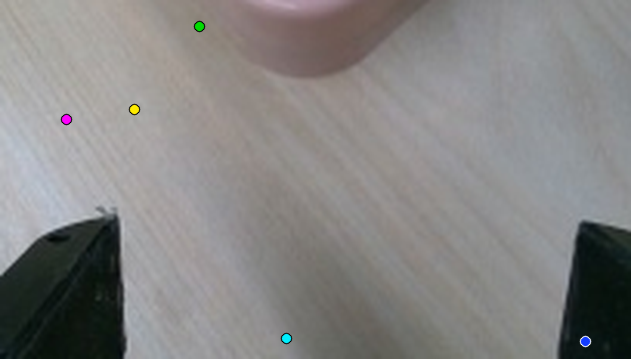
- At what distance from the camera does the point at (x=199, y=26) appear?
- 16.1 centimetres
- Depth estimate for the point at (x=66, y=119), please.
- 15.9 centimetres
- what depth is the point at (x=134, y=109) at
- 15.9 centimetres
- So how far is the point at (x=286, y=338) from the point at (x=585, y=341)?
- 7.4 centimetres
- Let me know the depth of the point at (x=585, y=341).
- 9.2 centimetres
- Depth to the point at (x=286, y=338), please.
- 15.1 centimetres
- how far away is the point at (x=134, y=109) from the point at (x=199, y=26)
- 2.5 centimetres
